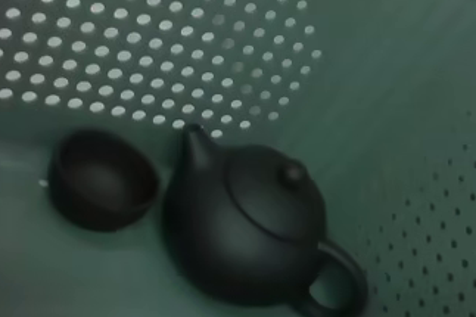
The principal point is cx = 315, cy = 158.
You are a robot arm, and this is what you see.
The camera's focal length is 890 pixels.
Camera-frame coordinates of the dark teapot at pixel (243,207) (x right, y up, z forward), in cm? (-3.1, -2.1, 39.5)
